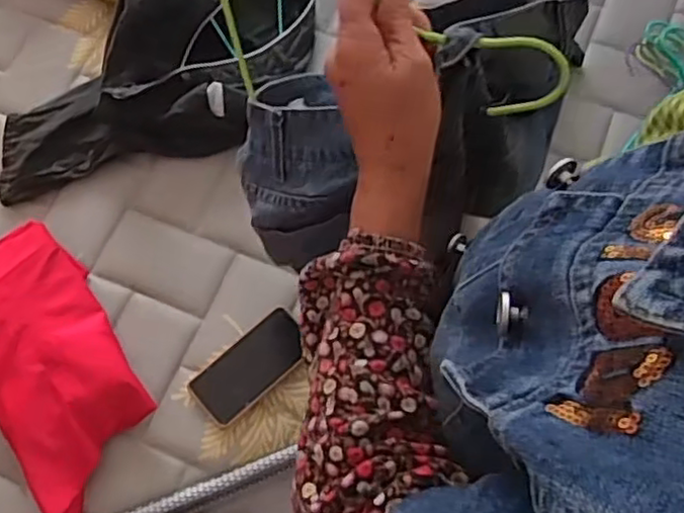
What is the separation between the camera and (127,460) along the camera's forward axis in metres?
0.833

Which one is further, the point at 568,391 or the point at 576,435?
the point at 568,391

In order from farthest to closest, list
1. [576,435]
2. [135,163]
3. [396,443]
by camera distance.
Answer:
[135,163] > [396,443] > [576,435]

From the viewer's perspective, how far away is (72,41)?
1.017 meters

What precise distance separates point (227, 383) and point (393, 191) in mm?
531

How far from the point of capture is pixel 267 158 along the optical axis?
0.528 meters

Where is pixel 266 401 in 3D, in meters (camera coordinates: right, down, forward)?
(-0.095, 0.182, 0.856)

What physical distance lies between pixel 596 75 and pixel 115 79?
2.341ft

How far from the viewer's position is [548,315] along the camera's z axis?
245 millimetres

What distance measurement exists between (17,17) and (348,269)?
2.969 feet

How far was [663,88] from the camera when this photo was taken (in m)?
1.035

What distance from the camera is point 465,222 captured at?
85.4cm

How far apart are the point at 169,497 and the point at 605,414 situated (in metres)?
0.744

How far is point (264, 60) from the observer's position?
3.196 feet

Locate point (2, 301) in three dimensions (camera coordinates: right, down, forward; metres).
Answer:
(-0.430, 0.057, 0.839)

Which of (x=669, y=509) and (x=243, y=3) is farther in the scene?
(x=243, y=3)

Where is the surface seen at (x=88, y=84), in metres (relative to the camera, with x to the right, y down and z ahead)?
(-0.370, -0.251, 0.967)

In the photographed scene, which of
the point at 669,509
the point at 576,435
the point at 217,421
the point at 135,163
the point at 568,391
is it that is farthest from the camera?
the point at 135,163

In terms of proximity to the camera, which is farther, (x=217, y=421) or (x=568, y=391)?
(x=217, y=421)

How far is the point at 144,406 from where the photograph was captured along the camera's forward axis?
0.822 m

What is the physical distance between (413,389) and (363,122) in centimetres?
15.0

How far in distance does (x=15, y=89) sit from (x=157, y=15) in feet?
0.822

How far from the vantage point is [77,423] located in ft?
2.608
